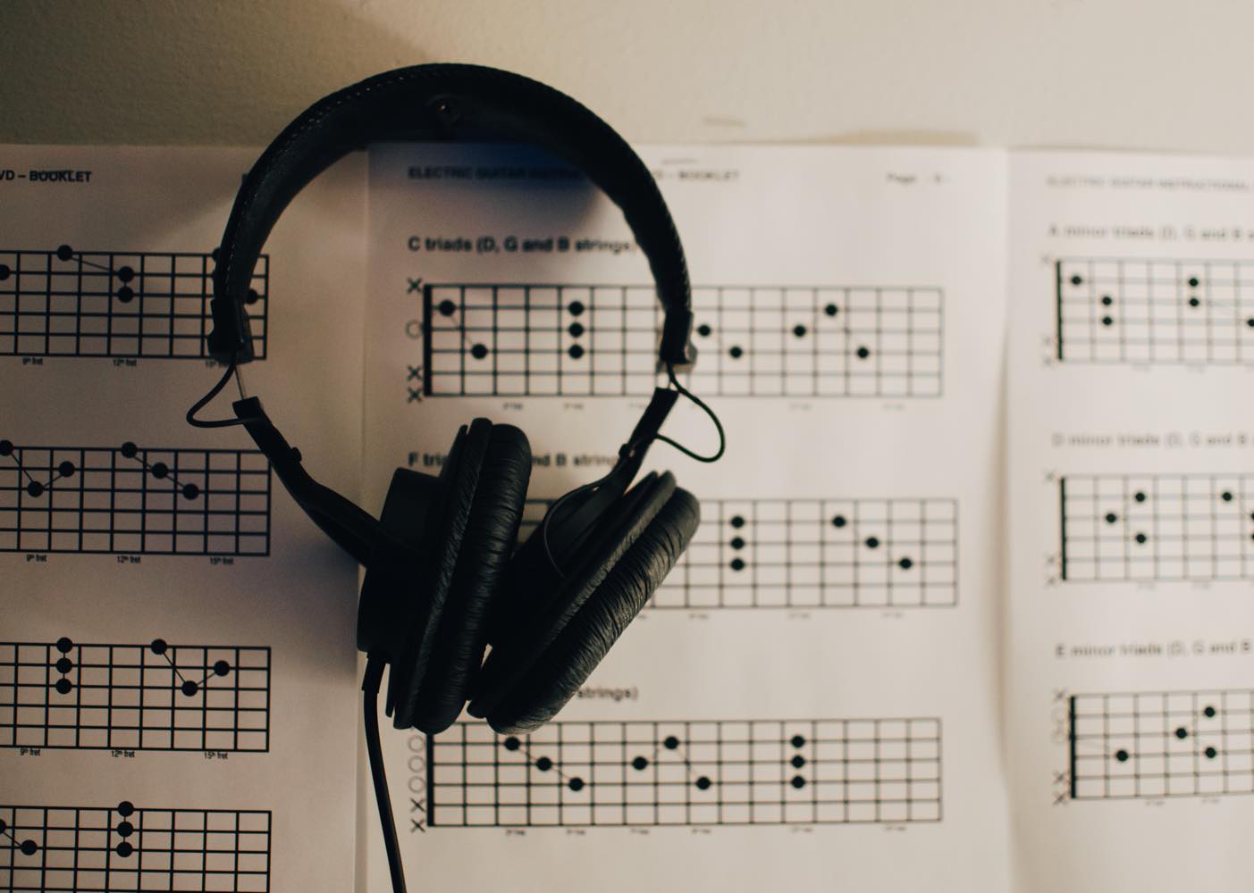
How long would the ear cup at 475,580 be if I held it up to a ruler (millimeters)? The longest measurement of the ear cup at 475,580 is around 99 mm.
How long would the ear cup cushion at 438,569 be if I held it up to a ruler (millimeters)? The longest measurement of the ear cup cushion at 438,569 is around 99 mm.
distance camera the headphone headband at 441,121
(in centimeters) The distance from the camera to the headphone headband at 441,121 is 30.4 cm.
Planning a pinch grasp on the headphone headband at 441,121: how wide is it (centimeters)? The real width of the headphone headband at 441,121 is roughly 13.8 cm.
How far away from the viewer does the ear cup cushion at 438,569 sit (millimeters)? The ear cup cushion at 438,569 sits 267 mm from the camera.
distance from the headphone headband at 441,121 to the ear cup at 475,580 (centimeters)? Between the headphone headband at 441,121 and the ear cup at 475,580, the distance is 16.0 cm.
